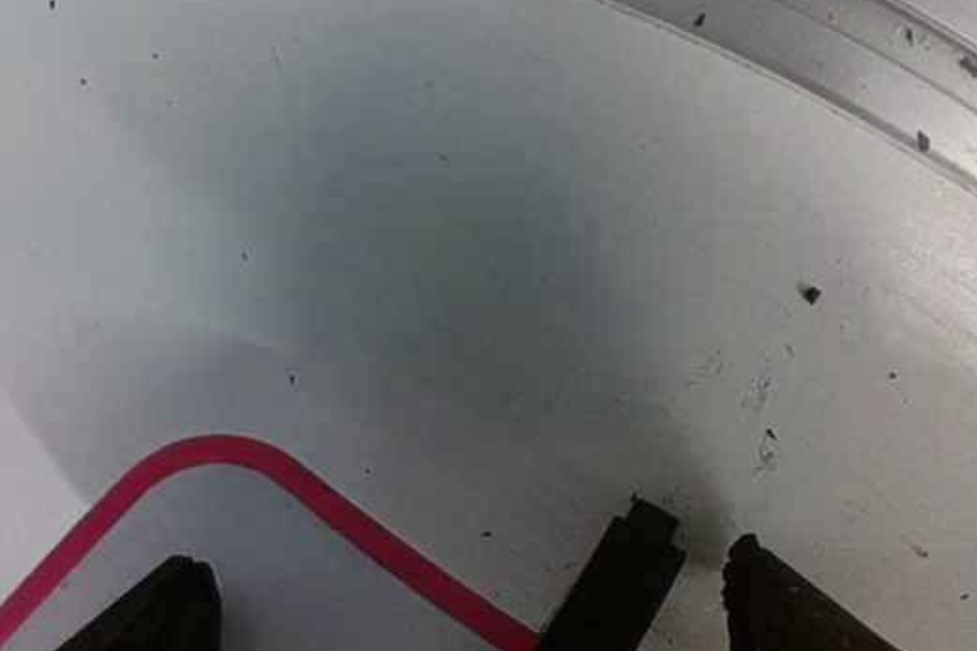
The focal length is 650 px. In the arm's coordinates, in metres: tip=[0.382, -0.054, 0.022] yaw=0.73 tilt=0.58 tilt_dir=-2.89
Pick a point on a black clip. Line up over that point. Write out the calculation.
Black clip: at (602, 610)
Spot straight below the gripper: (548, 517)
Error right in the picture ~ 0.015 m
Error up in the picture ~ -0.011 m
Picture right, in the arm's axes = (cos(yaw), sin(yaw)) = (cos(0.73), sin(0.73)) = (0.745, 0.667)
Picture up, in the arm's axes = (-sin(yaw), cos(yaw)) = (-0.667, 0.745)
Move = error right * picture right + error up * picture up = 0.015 * (0.745, 0.667) + (-0.011) * (-0.667, 0.745) = (0.019, 0.002) m
Target = tip + move = (0.382, -0.054) + (0.019, 0.002) = (0.401, -0.052) m
Length of the move = sqrt(0.019**2 + 0.002**2) = 0.019 m
Lined up already (within 0.02 m)? 0.019 < 0.02, so yes
